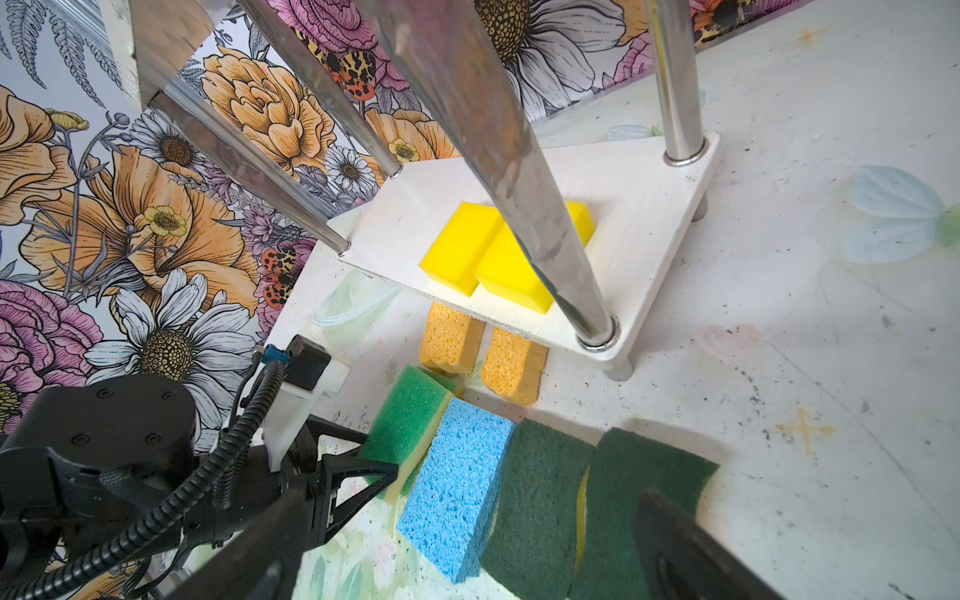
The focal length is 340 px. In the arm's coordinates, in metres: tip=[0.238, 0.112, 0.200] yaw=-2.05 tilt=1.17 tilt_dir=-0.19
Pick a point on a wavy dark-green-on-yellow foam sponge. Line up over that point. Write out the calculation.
Wavy dark-green-on-yellow foam sponge: at (528, 555)
Spot straight below the gripper: (618, 542)
Gap right in the picture ~ -0.065 m
Gap up in the picture ~ -0.005 m
Picture right, in the arm's axes = (cos(yaw), sin(yaw)) = (cos(-2.05), sin(-2.05)) = (-0.461, -0.887)
Picture up, in the arm's axes = (-sin(yaw), cos(yaw)) = (0.887, -0.461)
Move = gap right * picture right + gap up * picture up = -0.065 * (-0.461, -0.887) + (-0.005) * (0.887, -0.461) = (0.026, 0.060) m
Target = tip + move = (0.238, 0.112) + (0.026, 0.060) = (0.264, 0.172) m
Length of the move = sqrt(0.026**2 + 0.060**2) = 0.065 m
Already lined up (within 0.02 m)? 0.065 >= 0.02, so no
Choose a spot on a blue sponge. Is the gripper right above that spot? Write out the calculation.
Blue sponge: at (445, 521)
Spot straight below the gripper: (618, 542)
Gap right in the picture ~ -0.134 m
Gap up in the picture ~ 0.018 m
Picture right, in the arm's axes = (cos(yaw), sin(yaw)) = (cos(-2.05), sin(-2.05)) = (-0.461, -0.887)
Picture up, in the arm's axes = (-sin(yaw), cos(yaw)) = (0.887, -0.461)
Move = gap right * picture right + gap up * picture up = -0.134 * (-0.461, -0.887) + 0.018 * (0.887, -0.461) = (0.078, 0.111) m
Target = tip + move = (0.238, 0.112) + (0.078, 0.111) = (0.316, 0.223) m
Length of the move = sqrt(0.078**2 + 0.111**2) = 0.136 m
Lined up (within 0.02 m)? 0.136 >= 0.02, so no
